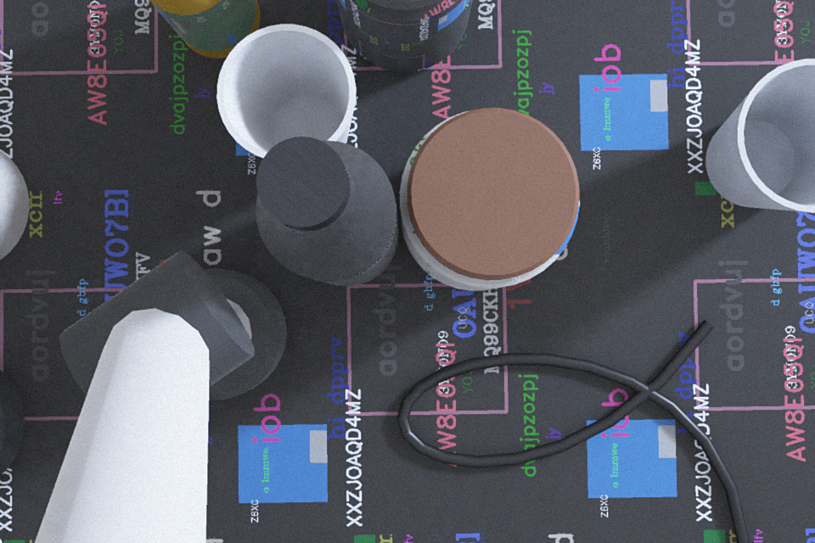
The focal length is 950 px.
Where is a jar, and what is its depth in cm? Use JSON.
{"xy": [488, 199], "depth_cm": 42.6}
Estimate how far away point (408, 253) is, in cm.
54.3
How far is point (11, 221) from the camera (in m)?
0.523
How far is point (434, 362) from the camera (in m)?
0.541
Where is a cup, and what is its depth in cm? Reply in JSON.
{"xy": [285, 88], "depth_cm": 52.3}
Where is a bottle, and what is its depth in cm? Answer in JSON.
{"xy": [326, 210], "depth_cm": 31.2}
